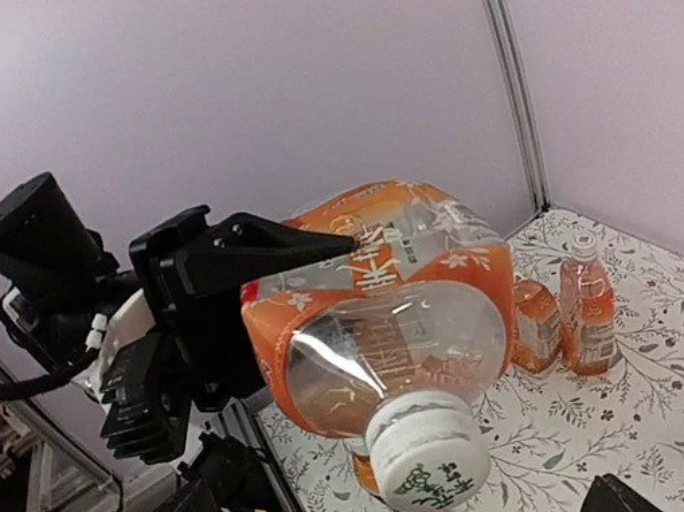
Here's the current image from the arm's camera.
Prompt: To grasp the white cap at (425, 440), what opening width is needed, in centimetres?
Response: 2.7

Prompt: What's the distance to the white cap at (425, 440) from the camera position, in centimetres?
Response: 10.1

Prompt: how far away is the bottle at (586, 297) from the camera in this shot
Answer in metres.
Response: 0.496

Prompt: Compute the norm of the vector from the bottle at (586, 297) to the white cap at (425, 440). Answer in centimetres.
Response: 45.0

